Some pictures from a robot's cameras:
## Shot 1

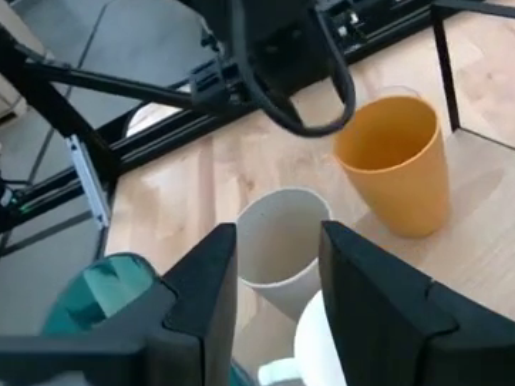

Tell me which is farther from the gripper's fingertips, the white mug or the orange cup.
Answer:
orange cup
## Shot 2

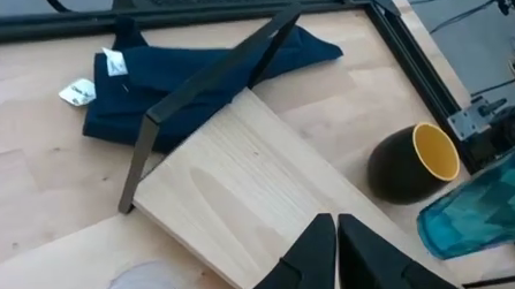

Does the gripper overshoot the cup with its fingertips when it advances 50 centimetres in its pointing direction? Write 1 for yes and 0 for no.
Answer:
1
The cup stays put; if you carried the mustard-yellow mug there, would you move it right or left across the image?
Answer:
right
